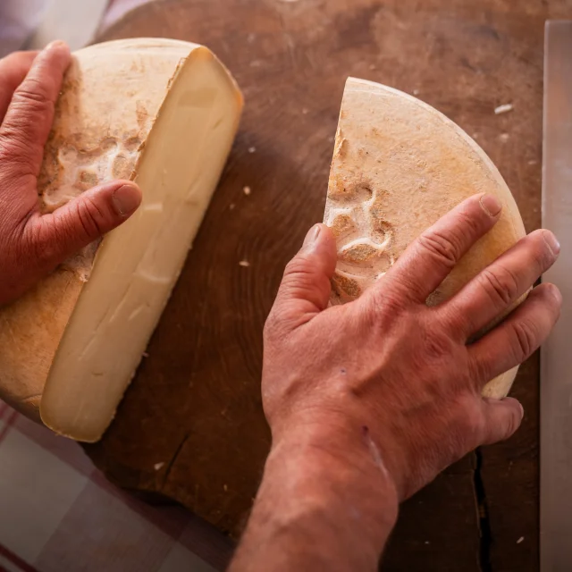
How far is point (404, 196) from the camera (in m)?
0.481
